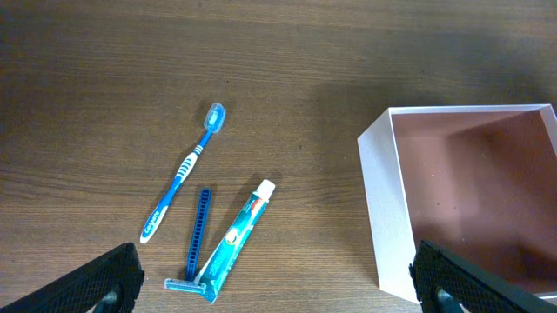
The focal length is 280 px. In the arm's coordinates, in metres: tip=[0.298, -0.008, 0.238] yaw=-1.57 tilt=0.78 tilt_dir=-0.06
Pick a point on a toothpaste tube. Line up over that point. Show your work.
Toothpaste tube: pixel (210, 279)
Going straight down, the gripper lands at: (262, 252)
Error right in the image ≈ -0.056 m
Error up in the image ≈ -0.029 m
Image right, in the arm's axes = (cos(yaw), sin(yaw)) = (cos(-1.57), sin(-1.57)) = (0.001, -1.000)
Image up, in the arm's axes = (-sin(yaw), cos(yaw)) = (1.000, 0.001)
Move = error right × image right + error up × image up = -0.056 × (0.001, -1.000) + (-0.029) × (1.000, 0.001) = (-0.029, 0.056) m
Goal = tip + move = (0.298, -0.008) + (-0.029, 0.056) = (0.269, 0.048) m
Distance to move = √((-0.029)² + 0.056²) = 0.063 m
Lined up already (within 0.02 m)? 0.063 ≥ 0.02, so no
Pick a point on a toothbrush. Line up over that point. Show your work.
Toothbrush: pixel (218, 112)
Going straight down, the gripper lands at: (262, 252)
Error right in the image ≈ -0.061 m
Error up in the image ≈ 0.165 m
Image right, in the arm's axes = (cos(yaw), sin(yaw)) = (cos(-1.57), sin(-1.57)) = (0.001, -1.000)
Image up, in the arm's axes = (-sin(yaw), cos(yaw)) = (1.000, 0.001)
Move = error right × image right + error up × image up = -0.061 × (0.001, -1.000) + 0.165 × (1.000, 0.001) = (0.165, 0.061) m
Goal = tip + move = (0.298, -0.008) + (0.165, 0.061) = (0.463, 0.053) m
Distance to move = √(0.165² + 0.061²) = 0.176 m
Lined up already (within 0.02 m)? 0.176 ≥ 0.02, so no
